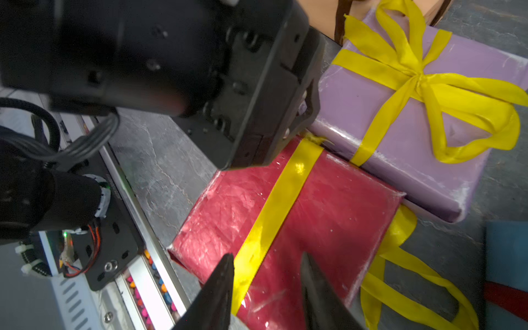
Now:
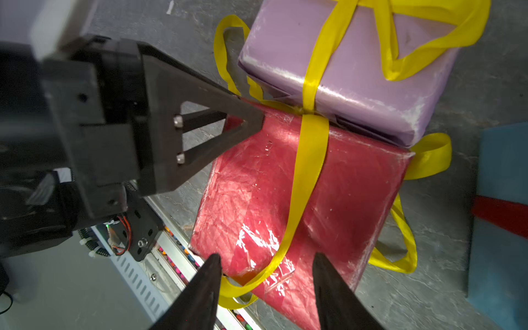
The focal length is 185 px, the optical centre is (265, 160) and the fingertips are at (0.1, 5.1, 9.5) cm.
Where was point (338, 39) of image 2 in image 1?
[394, 118]
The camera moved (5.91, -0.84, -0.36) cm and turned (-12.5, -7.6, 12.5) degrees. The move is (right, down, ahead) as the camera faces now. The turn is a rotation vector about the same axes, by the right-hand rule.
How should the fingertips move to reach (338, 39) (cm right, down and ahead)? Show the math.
Same point in image 1: (394, 118)
Lens distortion: small
With the camera's turn undone = (394, 118) rotated by (12.5, 7.6, -12.5) degrees = (431, 27)
Parallax in x = 431 - 338 = 93 px
Pixels from centre = 431 - 265 = 166 px
Depth = (focal length * move right - pixels from centre * move ahead) / parallax = (185 * 5.91 - 166 * (-0.36)) / 93 = (1093.35 - (-59.76)) / 93 = 1153.11 / 93 = 12.4 cm
Right of the camera: about 4.9 cm
Down from the camera: about -7.5 cm
From the fingertips = (right, down, depth) - fingertips = (4.9, -7.5, 12.4) - (0.1, 5.1, 9.5) = (4.8, -12.6, 2.9) cm
Is that point where the fingertips would close? no
